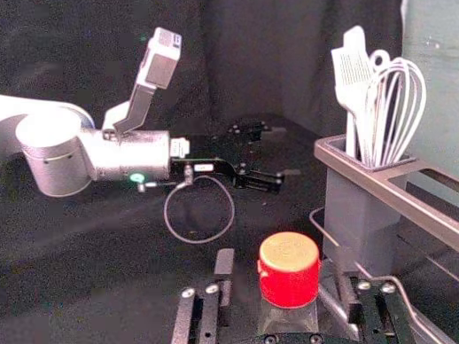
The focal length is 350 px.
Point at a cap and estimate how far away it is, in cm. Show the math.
Position in the image: (288, 264)
Edges: (258, 270), (318, 270)
Size in the image = 318 - 258 = 60 px
True size ≈ 2.5 cm
Distance from the camera = focal length × true size / size in the image = 350 × 2.5 / 60 = 14.6 cm
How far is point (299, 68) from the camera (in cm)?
89.5
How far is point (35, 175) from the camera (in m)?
0.368
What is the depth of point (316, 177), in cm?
59.9
